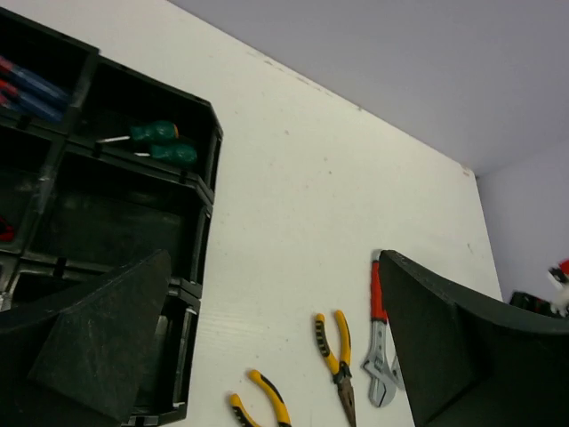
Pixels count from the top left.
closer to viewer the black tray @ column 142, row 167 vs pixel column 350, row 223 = black tray @ column 142, row 167
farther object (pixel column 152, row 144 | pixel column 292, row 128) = pixel column 292, row 128
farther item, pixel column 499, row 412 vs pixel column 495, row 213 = pixel column 495, row 213
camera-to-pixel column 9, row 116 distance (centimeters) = 30.0
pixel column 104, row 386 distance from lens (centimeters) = 9.7
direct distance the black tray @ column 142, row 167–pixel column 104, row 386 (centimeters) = 29.8
